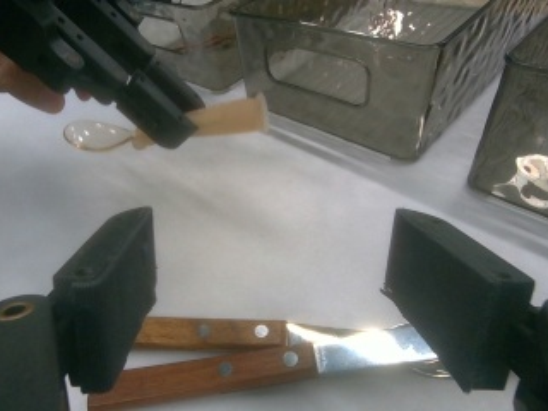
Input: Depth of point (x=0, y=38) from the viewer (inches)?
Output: 5.8
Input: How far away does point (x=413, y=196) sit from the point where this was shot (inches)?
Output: 9.0
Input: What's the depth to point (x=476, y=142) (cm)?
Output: 25.4
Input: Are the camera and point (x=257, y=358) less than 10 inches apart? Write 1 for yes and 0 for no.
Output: 1
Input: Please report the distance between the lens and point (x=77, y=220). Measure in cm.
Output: 24.2
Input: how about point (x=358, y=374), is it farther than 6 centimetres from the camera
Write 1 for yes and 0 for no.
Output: 1
